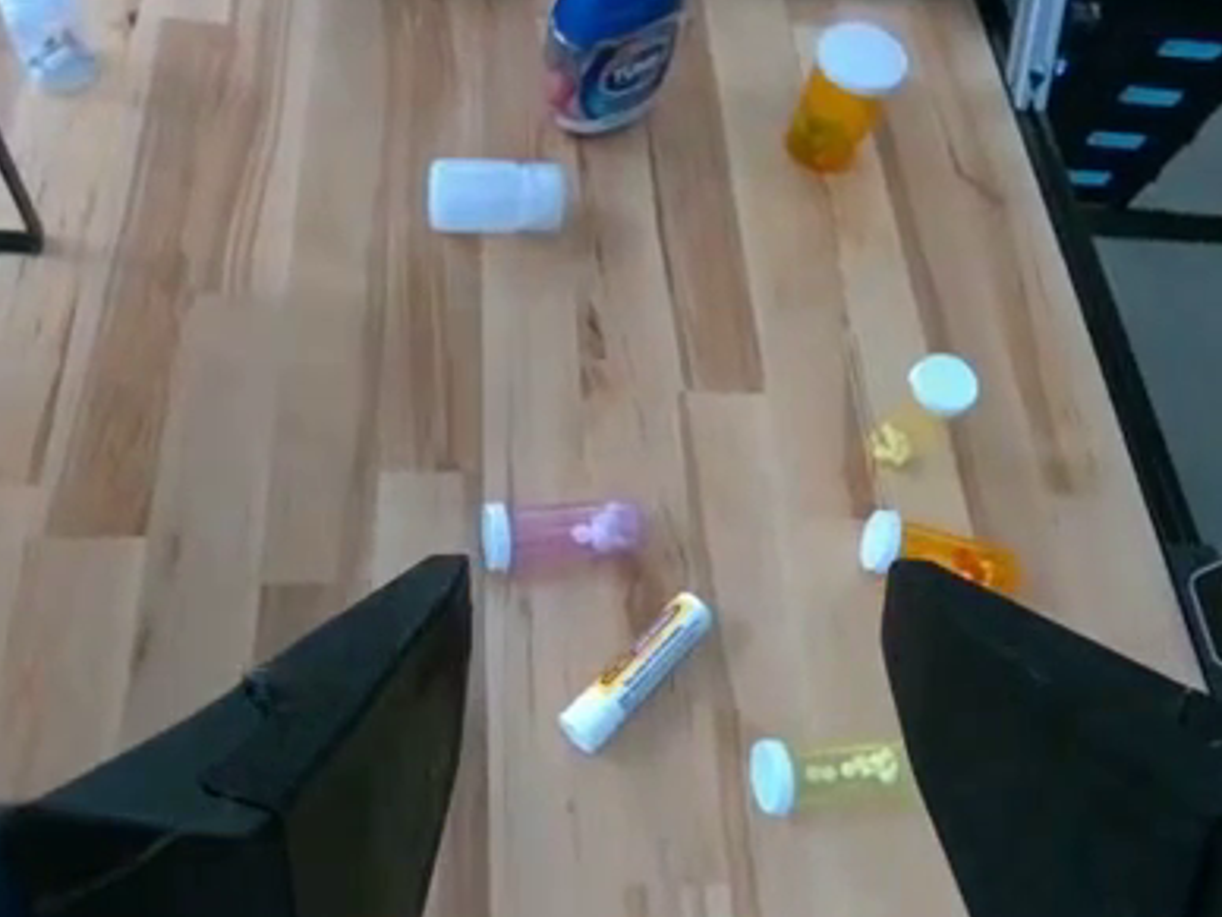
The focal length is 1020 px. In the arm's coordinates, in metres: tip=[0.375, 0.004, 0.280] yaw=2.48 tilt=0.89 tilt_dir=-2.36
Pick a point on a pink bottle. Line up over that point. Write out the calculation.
Pink bottle: at (587, 530)
Going straight down, the gripper lands at: (510, 899)
Error right in the image ≈ 0.025 m
Error up in the image ≈ 0.140 m
Image right, in the arm's axes = (cos(yaw), sin(yaw)) = (cos(2.48), sin(2.48)) = (-0.789, 0.614)
Image up, in the arm's axes = (-sin(yaw), cos(yaw)) = (-0.614, -0.789)
Move = error right × image right + error up × image up = 0.025 × (-0.789, 0.614) + 0.140 × (-0.614, -0.789) = (-0.106, -0.095) m
Goal = tip + move = (0.375, 0.004) + (-0.106, -0.095) = (0.269, -0.091) m
Length of the move = √((-0.106)² + (-0.095)²) = 0.142 m
Lined up before moving (within 0.02 m)? 0.142 ≥ 0.02, so no
